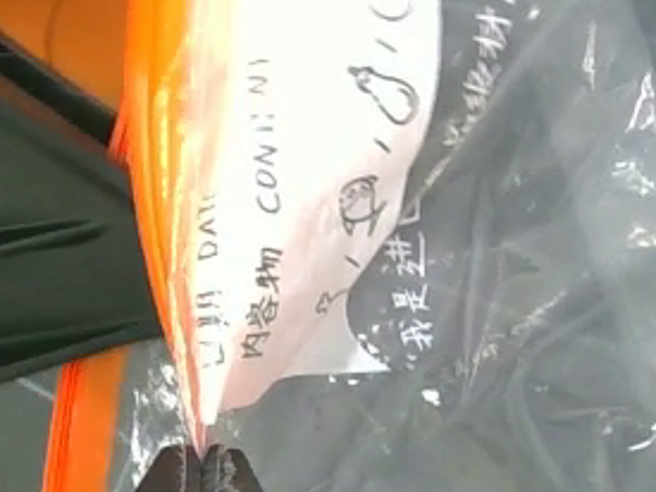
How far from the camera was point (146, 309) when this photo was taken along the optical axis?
17.3cm

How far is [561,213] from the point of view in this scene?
35.0 cm

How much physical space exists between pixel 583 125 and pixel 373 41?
221mm

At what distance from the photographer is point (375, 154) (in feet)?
0.50

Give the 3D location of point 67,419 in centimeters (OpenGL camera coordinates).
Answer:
(-4.6, -3.1, -16.0)

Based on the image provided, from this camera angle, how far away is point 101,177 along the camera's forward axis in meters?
0.16

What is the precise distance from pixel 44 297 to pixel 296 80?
2.39 inches

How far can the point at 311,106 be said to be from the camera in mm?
148

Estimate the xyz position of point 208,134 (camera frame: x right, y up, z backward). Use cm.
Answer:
(-1.8, 1.6, -14.0)

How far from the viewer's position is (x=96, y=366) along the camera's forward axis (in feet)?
0.54

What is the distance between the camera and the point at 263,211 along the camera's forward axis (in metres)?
0.14

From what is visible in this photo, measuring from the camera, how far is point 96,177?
16.2 centimetres

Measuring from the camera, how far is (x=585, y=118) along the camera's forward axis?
35.9 cm

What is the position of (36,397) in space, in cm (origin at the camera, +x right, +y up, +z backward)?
(-13.7, -7.1, -42.4)

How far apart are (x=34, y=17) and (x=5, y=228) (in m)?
0.17
